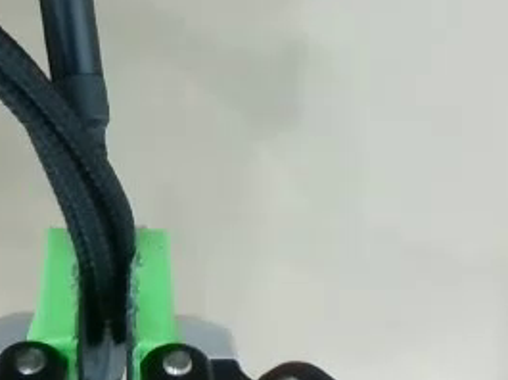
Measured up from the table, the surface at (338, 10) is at 0.0in.
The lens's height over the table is 8.0in.
